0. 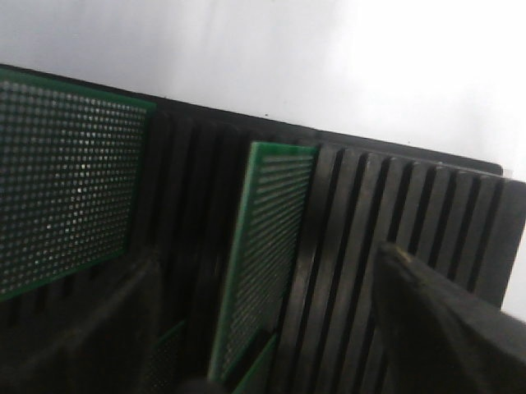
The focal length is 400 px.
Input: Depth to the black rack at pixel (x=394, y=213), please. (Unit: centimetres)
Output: Around 16.5 cm.
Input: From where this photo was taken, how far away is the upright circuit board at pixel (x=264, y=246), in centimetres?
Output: Around 11.4 cm.
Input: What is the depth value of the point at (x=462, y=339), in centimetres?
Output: Around 7.4 cm.
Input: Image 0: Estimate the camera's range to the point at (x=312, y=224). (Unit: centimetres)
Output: Around 16.3 cm.
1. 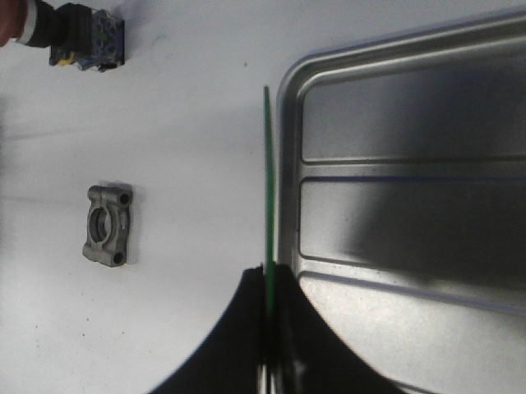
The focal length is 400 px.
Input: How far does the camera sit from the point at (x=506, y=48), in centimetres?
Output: Around 14.2 cm.
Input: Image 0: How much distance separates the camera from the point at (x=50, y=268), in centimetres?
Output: Around 12.2 cm.
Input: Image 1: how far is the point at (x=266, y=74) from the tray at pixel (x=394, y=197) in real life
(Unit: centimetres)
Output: Around 9.3 cm.
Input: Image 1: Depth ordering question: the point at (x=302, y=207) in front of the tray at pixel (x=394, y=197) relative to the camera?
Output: Nope.
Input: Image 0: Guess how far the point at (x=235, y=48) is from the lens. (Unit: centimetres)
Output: Around 19.3 cm.
